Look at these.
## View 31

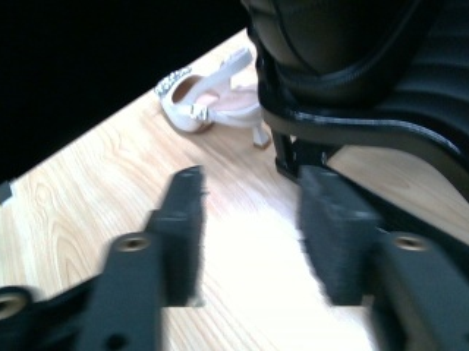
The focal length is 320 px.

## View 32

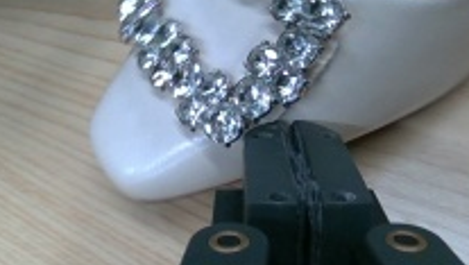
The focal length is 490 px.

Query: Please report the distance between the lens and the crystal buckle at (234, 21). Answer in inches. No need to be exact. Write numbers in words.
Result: four inches
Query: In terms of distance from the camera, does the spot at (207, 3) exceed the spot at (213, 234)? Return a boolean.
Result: true
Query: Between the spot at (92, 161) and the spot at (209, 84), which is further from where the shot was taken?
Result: the spot at (92, 161)
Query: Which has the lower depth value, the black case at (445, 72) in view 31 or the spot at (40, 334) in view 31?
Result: the spot at (40, 334) in view 31
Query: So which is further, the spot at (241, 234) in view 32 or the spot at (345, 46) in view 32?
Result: the spot at (345, 46) in view 32
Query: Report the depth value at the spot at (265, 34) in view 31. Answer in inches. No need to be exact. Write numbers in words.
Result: seven inches
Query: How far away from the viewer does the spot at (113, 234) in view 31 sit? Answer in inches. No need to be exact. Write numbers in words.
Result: thirteen inches
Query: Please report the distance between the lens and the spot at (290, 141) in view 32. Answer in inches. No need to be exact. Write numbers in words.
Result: four inches
